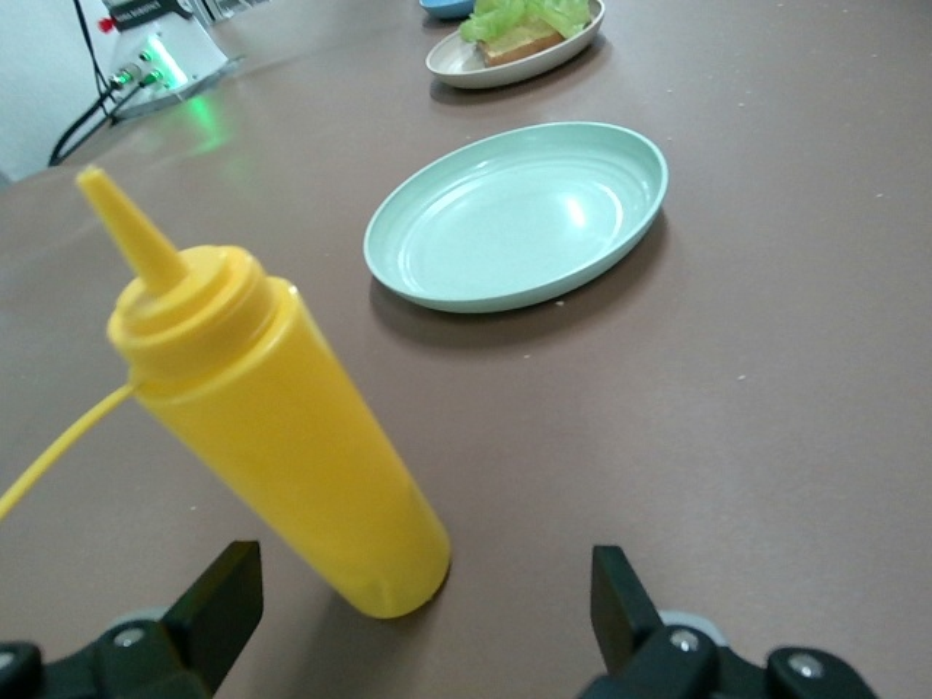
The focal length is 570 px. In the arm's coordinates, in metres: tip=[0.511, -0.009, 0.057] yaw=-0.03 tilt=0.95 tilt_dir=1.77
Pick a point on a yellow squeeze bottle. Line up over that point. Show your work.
Yellow squeeze bottle: pixel (275, 423)
Where the gripper would land: (489, 629)
Gap right in the picture ≈ -0.020 m
Gap up in the picture ≈ 0.012 m
Picture right, in the arm's axes = (cos(yaw), sin(yaw)) = (cos(-0.03), sin(-0.03)) = (1.000, -0.030)
Picture up, in the arm's axes = (-sin(yaw), cos(yaw)) = (0.030, 1.000)
Move = gap right × picture right + gap up × picture up = -0.020 × (1.000, -0.030) + 0.012 × (0.030, 1.000) = (-0.020, 0.013) m
Target = tip + move = (0.511, -0.009) + (-0.020, 0.013) = (0.491, 0.004) m
Distance to move = √((-0.020)² + 0.013²) = 0.024 m
Lined up already (within 0.02 m)? 0.024 ≥ 0.02, so no
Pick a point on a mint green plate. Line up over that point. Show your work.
Mint green plate: pixel (517, 219)
Where the gripper would land: (489, 629)
Gap right in the picture ≈ 0.031 m
Gap up in the picture ≈ 0.259 m
Picture right, in the arm's axes = (cos(yaw), sin(yaw)) = (cos(-0.03), sin(-0.03)) = (1.000, -0.030)
Picture up, in the arm's axes = (-sin(yaw), cos(yaw)) = (0.030, 1.000)
Move = gap right × picture right + gap up × picture up = 0.031 × (1.000, -0.030) + 0.259 × (0.030, 1.000) = (0.039, 0.258) m
Target = tip + move = (0.511, -0.009) + (0.039, 0.258) = (0.550, 0.249) m
Distance to move = √(0.039² + 0.258²) = 0.261 m
Lined up already (within 0.02 m)? 0.261 ≥ 0.02, so no
